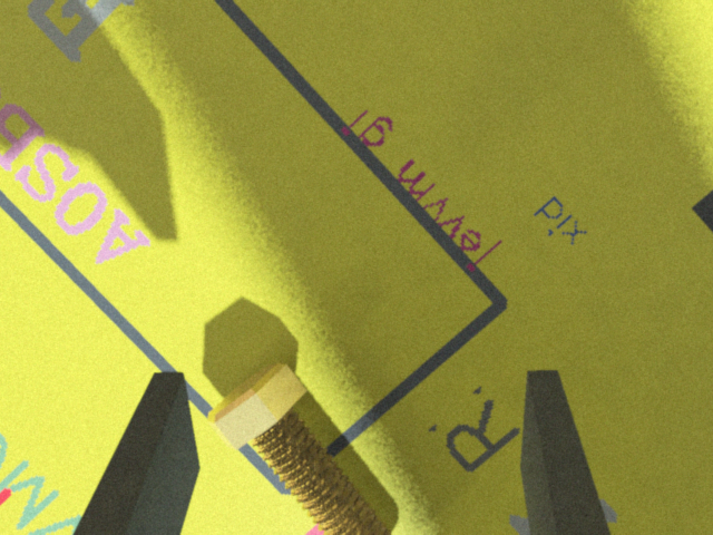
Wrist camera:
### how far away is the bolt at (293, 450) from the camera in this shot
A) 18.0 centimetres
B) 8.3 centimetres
A) 18.0 centimetres

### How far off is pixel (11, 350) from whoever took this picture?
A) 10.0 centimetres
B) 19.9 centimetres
B) 19.9 centimetres

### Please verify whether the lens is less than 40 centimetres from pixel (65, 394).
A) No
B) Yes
B) Yes

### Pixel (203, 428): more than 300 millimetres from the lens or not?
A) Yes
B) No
B) No

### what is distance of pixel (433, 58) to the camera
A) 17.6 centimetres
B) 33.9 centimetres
A) 17.6 centimetres

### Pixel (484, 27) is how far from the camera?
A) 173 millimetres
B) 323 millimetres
A) 173 millimetres

